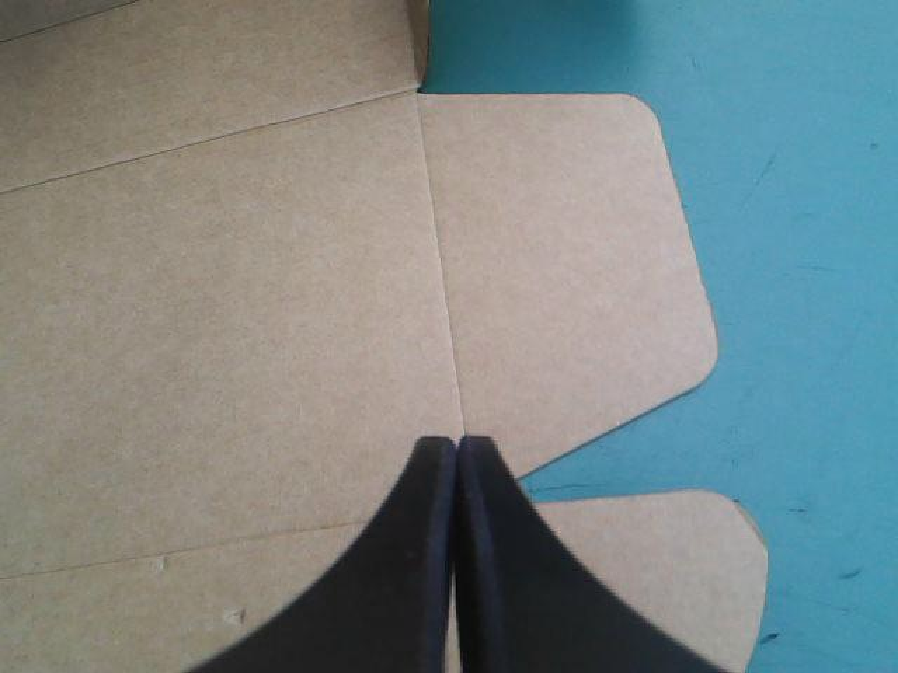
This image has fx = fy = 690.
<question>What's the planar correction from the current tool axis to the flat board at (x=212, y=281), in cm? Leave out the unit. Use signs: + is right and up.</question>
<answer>[-10.5, -2.5]</answer>
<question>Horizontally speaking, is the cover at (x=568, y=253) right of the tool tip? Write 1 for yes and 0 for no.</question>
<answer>1</answer>
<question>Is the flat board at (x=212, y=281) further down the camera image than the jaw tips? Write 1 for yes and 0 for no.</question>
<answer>0</answer>
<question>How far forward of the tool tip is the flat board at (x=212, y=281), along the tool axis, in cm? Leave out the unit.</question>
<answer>18.6</answer>
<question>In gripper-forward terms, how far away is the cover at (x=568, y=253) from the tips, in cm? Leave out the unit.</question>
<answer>16.1</answer>
